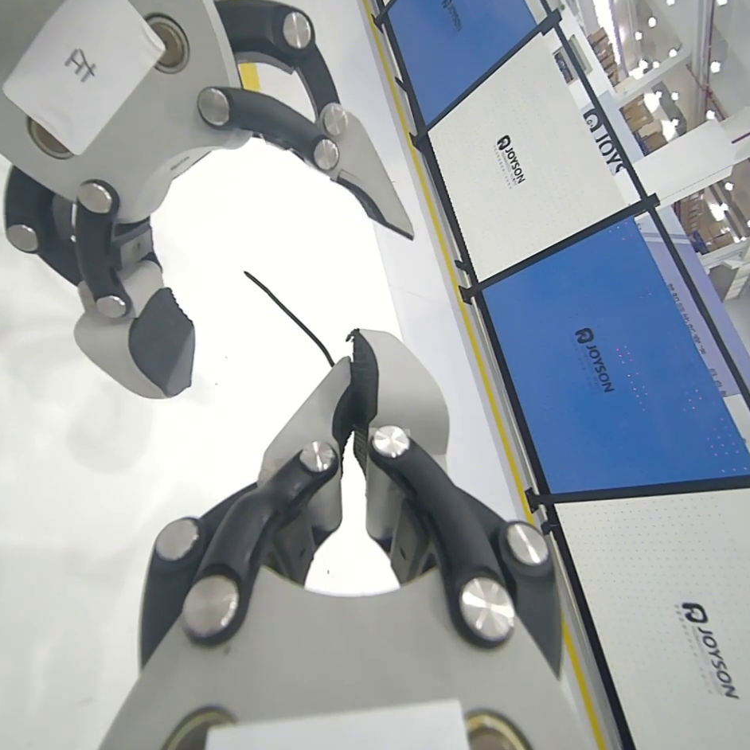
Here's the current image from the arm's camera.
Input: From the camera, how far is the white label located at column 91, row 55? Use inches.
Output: 3.4 inches
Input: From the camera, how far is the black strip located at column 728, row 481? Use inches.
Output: 64.5 inches
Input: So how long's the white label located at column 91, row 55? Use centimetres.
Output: 3.7 centimetres
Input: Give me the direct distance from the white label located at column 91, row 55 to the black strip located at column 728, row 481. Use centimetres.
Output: 241.7 centimetres
